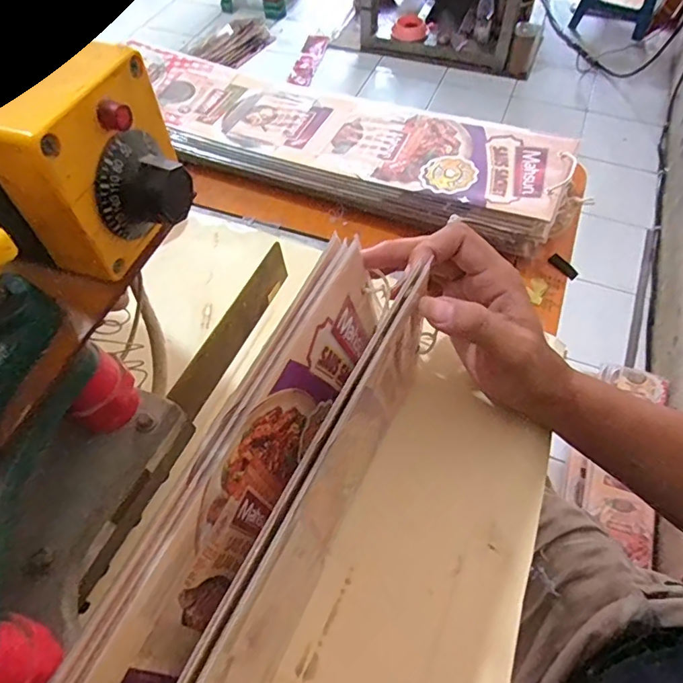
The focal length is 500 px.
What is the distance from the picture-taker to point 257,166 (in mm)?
510

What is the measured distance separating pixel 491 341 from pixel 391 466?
0.404 feet

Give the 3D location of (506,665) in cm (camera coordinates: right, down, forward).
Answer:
(10.1, 19.7, 30.4)

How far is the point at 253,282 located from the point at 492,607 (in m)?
0.284

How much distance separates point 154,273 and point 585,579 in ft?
1.679

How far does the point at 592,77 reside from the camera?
2399 millimetres

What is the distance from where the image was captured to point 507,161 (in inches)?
18.78

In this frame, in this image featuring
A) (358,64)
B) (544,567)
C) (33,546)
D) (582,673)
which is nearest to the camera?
(33,546)

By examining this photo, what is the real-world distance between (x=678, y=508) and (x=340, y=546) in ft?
0.825

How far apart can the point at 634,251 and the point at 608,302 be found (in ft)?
1.051

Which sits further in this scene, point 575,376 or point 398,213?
point 398,213

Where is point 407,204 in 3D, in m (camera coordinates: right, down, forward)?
(0.063, -0.131, 0.473)

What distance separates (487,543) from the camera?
342mm

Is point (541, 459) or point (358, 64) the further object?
point (358, 64)

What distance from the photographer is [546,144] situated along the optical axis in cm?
48.4

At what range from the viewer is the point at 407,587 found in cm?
32.3

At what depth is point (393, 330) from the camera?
286 millimetres

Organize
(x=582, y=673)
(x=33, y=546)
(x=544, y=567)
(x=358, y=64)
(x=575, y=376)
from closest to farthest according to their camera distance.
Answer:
1. (x=33, y=546)
2. (x=575, y=376)
3. (x=582, y=673)
4. (x=544, y=567)
5. (x=358, y=64)

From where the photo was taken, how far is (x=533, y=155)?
47.8cm

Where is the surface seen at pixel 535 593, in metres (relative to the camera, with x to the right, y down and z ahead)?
(0.182, 0.236, 0.468)

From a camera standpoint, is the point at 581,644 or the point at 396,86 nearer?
the point at 581,644

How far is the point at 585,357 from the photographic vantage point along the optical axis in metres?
1.662

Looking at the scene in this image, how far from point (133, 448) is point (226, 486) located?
0.054m
